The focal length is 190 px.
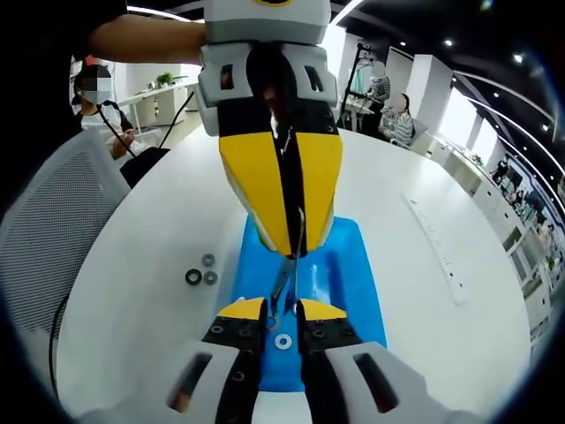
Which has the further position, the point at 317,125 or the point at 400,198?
the point at 400,198

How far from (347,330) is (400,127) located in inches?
91.42

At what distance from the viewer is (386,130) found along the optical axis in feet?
6.25

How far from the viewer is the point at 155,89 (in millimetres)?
2226

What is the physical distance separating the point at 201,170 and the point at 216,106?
29.5 cm

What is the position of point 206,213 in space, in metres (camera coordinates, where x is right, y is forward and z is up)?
(-0.112, 0.253, 0.003)

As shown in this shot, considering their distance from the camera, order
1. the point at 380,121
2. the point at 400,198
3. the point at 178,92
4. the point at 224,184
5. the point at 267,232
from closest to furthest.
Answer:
the point at 267,232
the point at 224,184
the point at 400,198
the point at 380,121
the point at 178,92

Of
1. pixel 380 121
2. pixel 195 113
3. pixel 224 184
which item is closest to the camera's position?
pixel 224 184

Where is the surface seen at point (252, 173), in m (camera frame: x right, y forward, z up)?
(-0.011, 0.065, 0.015)

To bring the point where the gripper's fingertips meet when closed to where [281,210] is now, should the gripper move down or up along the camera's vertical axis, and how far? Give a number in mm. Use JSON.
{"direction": "up", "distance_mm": 64}

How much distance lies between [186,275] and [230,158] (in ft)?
0.55

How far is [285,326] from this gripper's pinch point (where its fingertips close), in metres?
0.05

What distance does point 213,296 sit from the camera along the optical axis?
17.0cm

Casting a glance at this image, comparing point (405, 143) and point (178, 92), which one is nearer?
point (405, 143)

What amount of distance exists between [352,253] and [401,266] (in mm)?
111

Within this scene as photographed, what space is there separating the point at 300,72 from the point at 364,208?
282 mm

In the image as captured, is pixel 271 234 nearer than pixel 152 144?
Yes

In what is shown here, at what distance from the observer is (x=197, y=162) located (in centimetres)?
35.4

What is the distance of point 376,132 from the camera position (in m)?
2.05

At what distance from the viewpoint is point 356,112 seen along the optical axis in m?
1.91

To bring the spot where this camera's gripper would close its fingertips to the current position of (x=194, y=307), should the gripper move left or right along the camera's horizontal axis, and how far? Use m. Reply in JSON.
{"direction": "left", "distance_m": 0.093}

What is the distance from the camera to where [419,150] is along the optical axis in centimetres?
275.8

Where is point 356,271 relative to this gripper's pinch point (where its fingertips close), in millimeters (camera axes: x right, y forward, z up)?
(71, 52, 4)

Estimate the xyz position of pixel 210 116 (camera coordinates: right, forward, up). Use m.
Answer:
(-0.033, 0.071, 0.045)

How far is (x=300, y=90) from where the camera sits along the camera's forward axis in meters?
0.08

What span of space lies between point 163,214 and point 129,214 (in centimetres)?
6.9

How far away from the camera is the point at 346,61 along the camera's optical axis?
9.041 ft
